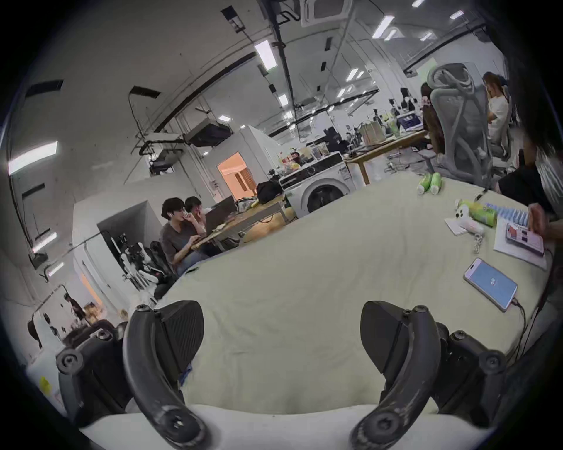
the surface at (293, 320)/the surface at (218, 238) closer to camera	surface at (293, 320)
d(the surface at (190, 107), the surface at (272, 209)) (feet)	22.0
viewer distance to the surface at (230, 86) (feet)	16.2
